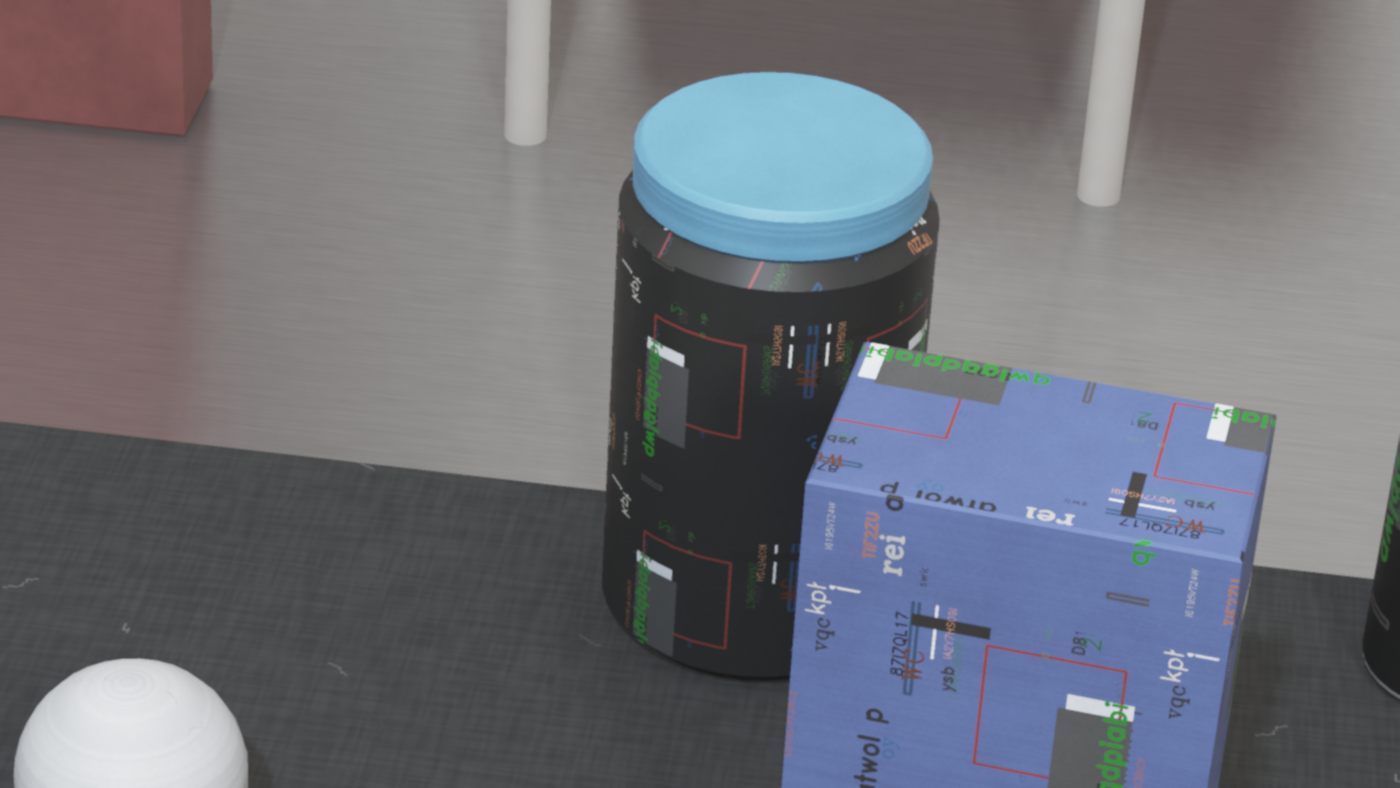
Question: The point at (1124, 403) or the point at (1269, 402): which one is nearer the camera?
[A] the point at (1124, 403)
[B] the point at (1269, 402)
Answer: [A] the point at (1124, 403)

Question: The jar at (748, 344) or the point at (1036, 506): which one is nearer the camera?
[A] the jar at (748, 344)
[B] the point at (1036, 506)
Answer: [B] the point at (1036, 506)

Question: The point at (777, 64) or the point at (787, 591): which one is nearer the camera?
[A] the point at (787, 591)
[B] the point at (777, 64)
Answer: [A] the point at (787, 591)

